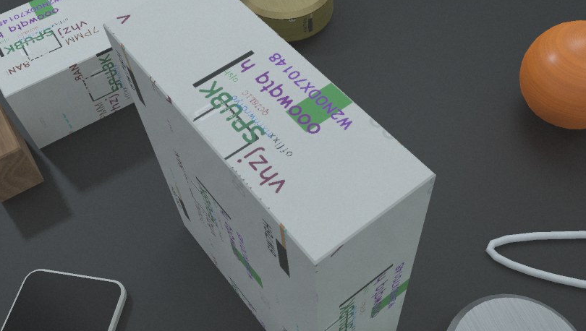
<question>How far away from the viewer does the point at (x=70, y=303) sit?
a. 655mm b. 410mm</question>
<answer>b.</answer>
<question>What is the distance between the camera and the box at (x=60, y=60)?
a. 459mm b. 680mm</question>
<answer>a.</answer>
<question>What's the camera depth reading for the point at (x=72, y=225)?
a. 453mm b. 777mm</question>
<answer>a.</answer>
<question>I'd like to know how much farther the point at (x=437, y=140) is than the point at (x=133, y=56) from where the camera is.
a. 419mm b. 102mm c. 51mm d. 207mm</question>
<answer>d.</answer>
